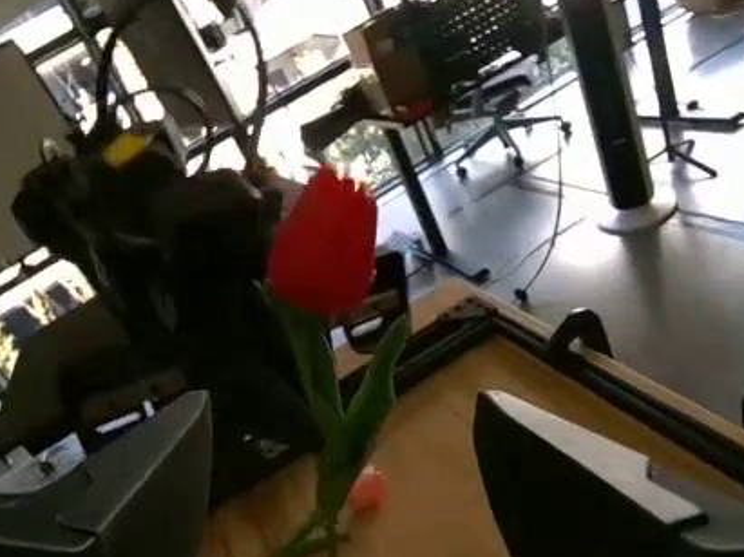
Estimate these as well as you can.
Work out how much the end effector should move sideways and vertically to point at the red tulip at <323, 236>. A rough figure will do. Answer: 3 mm to the left / 11 mm up
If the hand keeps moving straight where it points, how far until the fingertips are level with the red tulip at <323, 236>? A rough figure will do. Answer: 101 mm
